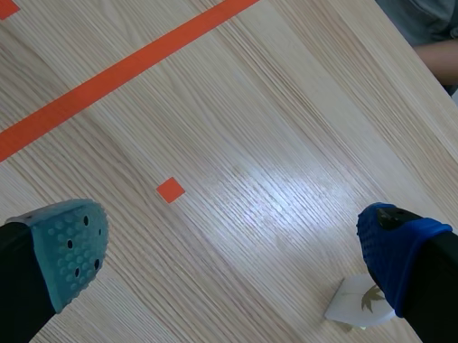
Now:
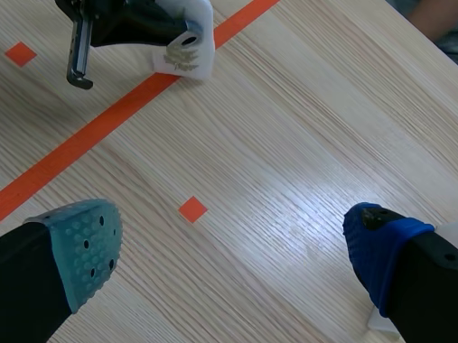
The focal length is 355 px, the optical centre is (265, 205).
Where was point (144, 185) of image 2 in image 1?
[124, 160]
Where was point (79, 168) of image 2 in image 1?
[59, 136]
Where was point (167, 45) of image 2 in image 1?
moved
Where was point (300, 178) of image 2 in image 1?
[277, 170]
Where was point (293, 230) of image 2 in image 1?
[265, 220]
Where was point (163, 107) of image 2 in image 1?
[150, 84]
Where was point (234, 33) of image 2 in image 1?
[228, 17]
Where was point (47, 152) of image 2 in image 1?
[25, 114]
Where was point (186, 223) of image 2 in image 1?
[163, 202]
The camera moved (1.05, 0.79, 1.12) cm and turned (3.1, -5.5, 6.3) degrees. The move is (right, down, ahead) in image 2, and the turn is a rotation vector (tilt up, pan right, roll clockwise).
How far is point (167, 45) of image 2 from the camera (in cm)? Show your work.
In image 1: it moved, so can't triangulate
Depth by eye ≈ 29.9 cm
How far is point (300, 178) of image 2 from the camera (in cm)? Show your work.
In image 1: (277, 170)
Lens distortion: small
Without the rotation = (277, 170) rotated by (-3.1, 5.5, -6.3) degrees = (308, 186)
Disparity in x = 308 - 300 = 8 px, too small to triangulate
Depth by eye ≈ 37.2 cm
